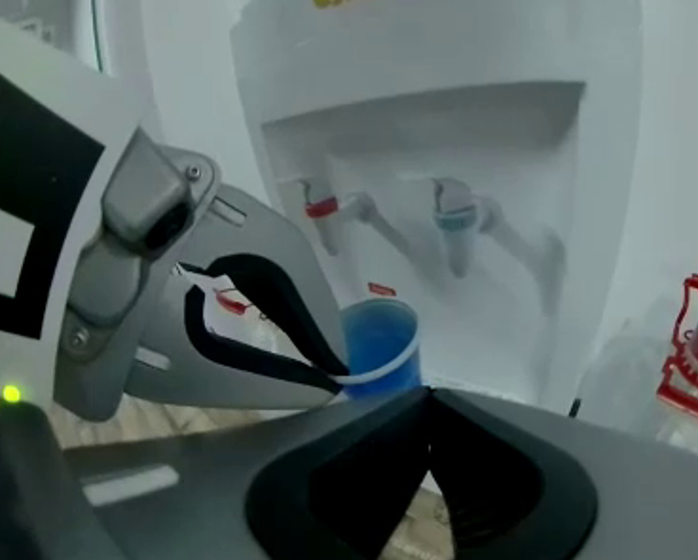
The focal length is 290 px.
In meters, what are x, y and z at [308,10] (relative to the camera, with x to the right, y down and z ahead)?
(-0.037, -0.167, 0.142)

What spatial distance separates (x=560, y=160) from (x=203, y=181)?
16.9cm

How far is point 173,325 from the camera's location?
0.347ft

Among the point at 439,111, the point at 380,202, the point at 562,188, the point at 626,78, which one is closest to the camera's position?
the point at 626,78

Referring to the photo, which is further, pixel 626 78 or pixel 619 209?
pixel 619 209

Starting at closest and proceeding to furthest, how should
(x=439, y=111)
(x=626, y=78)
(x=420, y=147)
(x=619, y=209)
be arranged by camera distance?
(x=626, y=78), (x=619, y=209), (x=439, y=111), (x=420, y=147)

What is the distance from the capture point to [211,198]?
10.7 cm

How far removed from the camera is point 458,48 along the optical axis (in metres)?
0.105

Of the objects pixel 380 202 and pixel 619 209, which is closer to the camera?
pixel 619 209

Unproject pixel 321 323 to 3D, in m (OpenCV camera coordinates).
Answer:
(-0.014, 0.021, 0.143)

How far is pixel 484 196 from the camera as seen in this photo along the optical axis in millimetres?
168

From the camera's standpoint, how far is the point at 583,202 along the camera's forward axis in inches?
4.33

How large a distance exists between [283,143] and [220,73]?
464 mm

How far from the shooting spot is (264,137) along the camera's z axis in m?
0.240

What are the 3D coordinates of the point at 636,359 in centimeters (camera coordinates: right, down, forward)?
(35.4, 11.6, 24.4)

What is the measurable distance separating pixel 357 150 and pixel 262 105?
89 millimetres

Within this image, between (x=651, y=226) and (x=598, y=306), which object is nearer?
(x=598, y=306)

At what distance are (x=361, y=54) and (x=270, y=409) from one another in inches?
7.51

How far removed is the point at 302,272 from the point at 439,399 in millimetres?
80

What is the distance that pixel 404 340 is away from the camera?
182mm

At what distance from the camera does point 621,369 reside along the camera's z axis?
0.858ft

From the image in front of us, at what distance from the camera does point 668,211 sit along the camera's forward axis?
0.209 meters

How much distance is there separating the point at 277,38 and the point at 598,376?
0.525 meters
